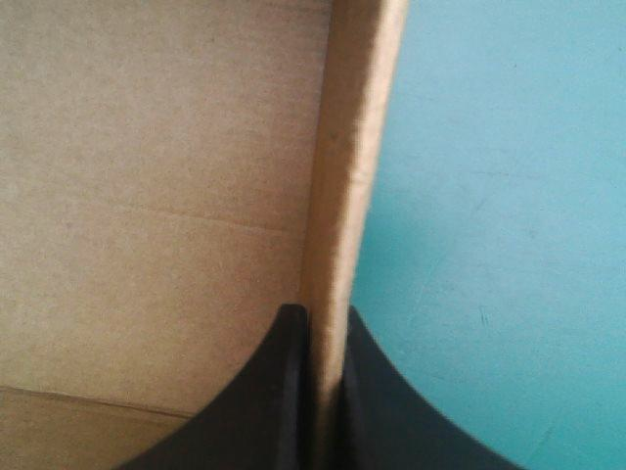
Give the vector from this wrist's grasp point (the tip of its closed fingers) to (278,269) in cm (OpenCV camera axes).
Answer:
(-1.3, -1.2, 4.9)

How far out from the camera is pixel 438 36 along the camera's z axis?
0.163 m

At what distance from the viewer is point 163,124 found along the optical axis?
6.24 inches

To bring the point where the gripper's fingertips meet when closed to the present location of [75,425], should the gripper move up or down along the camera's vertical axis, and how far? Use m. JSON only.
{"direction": "down", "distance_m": 0.047}

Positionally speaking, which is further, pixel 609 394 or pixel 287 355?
pixel 609 394

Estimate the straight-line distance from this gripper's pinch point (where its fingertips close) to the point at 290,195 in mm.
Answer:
57

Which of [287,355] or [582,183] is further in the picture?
[582,183]

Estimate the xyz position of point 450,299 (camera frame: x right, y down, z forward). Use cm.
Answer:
(5.1, 3.2, 18.0)

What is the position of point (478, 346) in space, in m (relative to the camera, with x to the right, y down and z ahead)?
(0.063, 0.050, 0.183)

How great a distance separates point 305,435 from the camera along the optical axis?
0.306 ft

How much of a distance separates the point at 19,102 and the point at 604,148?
19.6 cm

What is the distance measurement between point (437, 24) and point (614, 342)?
13.3 centimetres

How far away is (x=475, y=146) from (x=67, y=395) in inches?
6.91

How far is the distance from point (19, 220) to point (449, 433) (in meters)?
0.156

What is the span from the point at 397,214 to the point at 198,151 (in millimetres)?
73

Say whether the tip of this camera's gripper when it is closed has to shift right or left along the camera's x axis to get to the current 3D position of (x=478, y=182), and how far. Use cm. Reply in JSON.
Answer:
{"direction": "right", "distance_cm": 5.8}

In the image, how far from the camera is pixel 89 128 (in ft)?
0.520

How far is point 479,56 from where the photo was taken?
16.4 cm

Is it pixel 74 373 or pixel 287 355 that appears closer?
pixel 287 355

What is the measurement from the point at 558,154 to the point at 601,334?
0.070m

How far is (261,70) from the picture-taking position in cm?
15.5

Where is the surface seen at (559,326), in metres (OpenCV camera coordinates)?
(0.092, 0.042, 0.181)

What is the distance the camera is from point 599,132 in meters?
0.168

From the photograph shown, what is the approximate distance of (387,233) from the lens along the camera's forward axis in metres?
0.176

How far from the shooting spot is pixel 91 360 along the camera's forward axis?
7.07 inches
